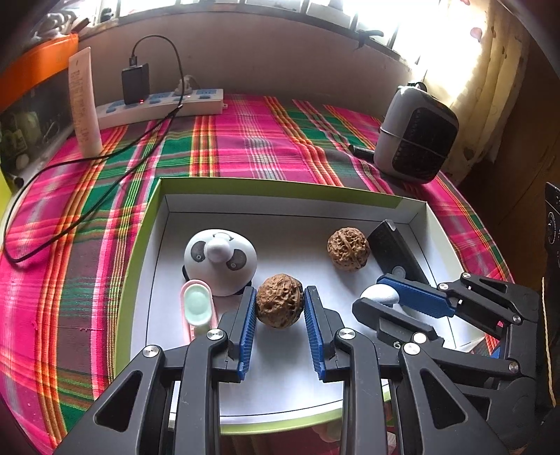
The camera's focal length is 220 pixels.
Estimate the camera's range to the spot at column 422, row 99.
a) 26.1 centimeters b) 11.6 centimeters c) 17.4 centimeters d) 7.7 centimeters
c)
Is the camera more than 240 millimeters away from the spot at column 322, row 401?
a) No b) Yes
a)
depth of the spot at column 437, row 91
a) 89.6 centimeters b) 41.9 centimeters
b)
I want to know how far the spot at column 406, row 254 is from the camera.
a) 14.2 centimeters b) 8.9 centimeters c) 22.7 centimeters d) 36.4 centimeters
a)
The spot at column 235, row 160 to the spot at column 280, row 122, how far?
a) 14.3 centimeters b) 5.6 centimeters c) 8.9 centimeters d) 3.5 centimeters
a)
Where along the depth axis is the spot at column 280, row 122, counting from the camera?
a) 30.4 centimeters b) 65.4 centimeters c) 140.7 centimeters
a)
